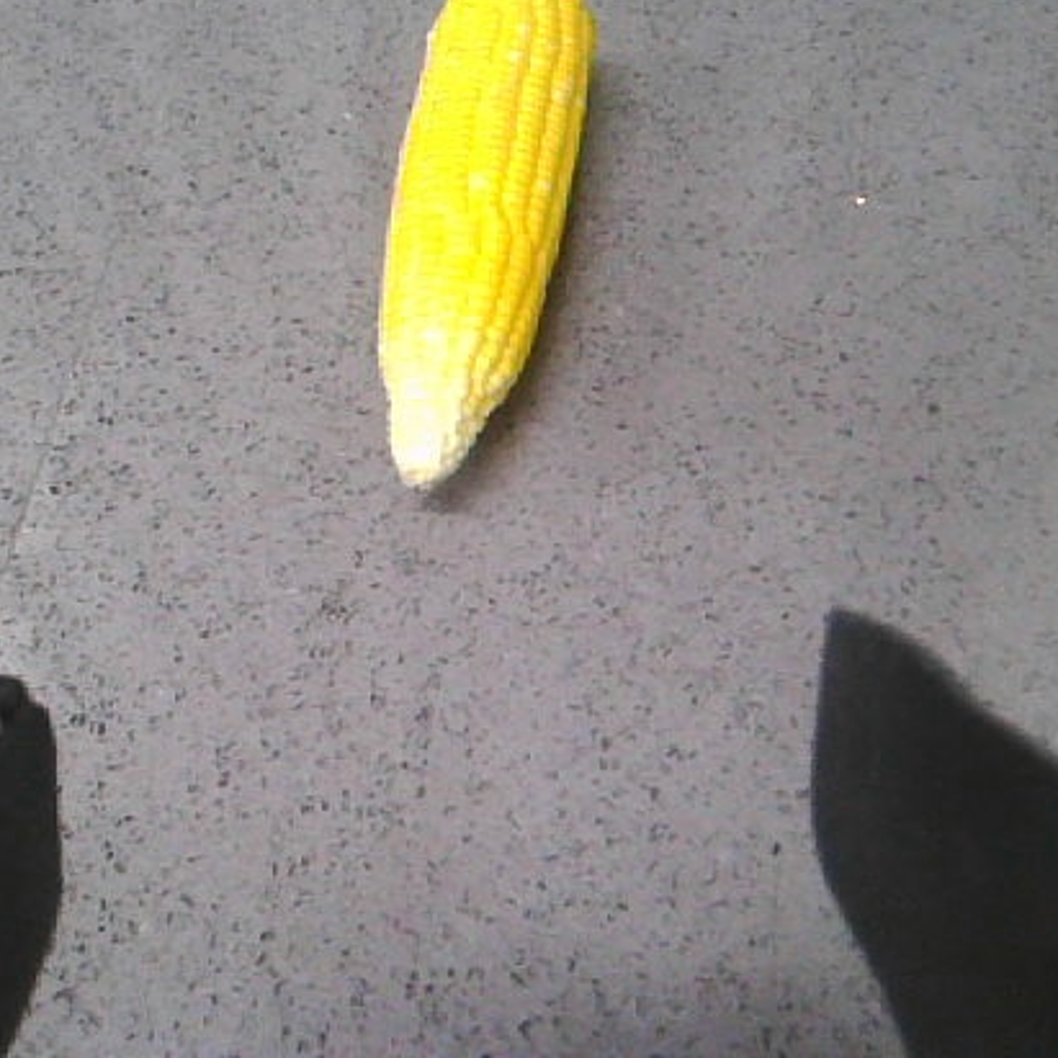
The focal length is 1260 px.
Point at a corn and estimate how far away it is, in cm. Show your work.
Position in the image: (487, 158)
Endpoints: (392, 209), (556, 242)
Size in the image = √((556 − 392)² + (242 − 209)²) = 167 px
Actual size ≈ 4.5 cm
Depth = focal length × actual size / size in the image = 1260 × 4.5 / 167 = 34.0 cm
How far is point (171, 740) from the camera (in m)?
0.29
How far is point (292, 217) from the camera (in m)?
0.39
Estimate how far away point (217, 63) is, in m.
0.44
